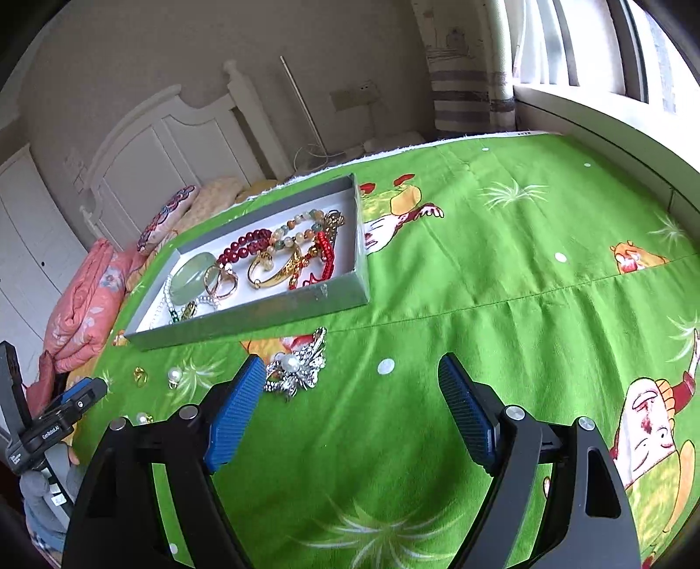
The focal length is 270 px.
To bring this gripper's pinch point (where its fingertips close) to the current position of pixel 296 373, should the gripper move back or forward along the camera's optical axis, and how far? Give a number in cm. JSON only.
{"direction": "forward", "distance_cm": 2.9}

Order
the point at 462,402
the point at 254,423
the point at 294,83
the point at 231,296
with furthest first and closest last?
1. the point at 294,83
2. the point at 231,296
3. the point at 254,423
4. the point at 462,402

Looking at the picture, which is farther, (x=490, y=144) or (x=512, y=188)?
(x=490, y=144)

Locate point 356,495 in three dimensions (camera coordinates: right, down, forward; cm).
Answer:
(0.2, 10.0, 10.3)

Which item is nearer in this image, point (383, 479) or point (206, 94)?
point (383, 479)

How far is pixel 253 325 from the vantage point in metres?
0.202

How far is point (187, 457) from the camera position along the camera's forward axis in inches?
2.03

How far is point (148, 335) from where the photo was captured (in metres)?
0.221

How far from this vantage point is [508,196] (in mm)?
216

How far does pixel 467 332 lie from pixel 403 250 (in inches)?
3.58

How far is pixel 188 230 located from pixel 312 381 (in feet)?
1.685

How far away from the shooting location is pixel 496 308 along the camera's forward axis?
14.6cm

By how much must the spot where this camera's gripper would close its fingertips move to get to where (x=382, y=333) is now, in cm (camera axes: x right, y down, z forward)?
(1.7, -0.9, 3.7)

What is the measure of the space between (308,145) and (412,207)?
2.769ft

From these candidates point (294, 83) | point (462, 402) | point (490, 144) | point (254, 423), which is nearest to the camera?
point (462, 402)

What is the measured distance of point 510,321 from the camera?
13.7 cm

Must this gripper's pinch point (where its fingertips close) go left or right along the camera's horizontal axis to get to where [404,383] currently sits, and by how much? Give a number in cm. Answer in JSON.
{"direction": "right", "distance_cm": 2.7}

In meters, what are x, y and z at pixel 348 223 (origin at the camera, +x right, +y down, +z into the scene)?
(-0.004, -0.066, 0.263)

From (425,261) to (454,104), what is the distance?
2.126 feet

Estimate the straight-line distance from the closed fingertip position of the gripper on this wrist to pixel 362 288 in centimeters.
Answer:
5.9

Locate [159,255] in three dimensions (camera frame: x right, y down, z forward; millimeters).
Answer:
(-425, -74, 477)

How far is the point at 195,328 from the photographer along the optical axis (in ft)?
0.675

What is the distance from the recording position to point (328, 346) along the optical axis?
6.83 inches

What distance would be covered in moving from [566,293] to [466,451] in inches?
4.50

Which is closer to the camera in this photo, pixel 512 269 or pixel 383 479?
pixel 383 479

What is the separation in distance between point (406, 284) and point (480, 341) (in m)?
0.068

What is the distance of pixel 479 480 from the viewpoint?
0.089 m
